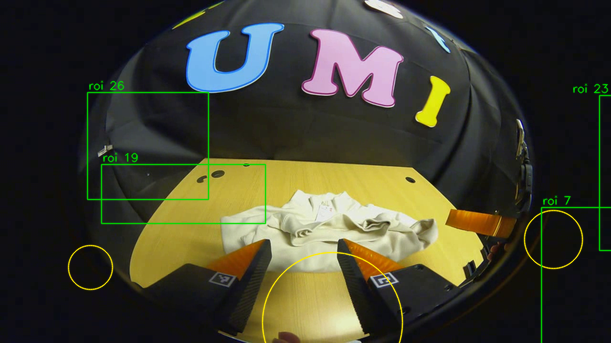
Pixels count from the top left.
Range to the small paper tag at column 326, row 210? 399 mm
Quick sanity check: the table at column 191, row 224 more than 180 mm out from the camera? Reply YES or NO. YES
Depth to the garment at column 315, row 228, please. 286 mm
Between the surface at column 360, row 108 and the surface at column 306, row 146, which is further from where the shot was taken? the surface at column 306, row 146
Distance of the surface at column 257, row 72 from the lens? 312 mm
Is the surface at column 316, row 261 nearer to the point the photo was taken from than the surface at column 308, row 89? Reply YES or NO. YES
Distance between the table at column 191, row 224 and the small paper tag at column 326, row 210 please 373 mm
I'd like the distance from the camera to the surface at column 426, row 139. 525 mm
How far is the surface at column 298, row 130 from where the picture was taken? 507 mm
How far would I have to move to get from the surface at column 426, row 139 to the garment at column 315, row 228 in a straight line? 664 mm
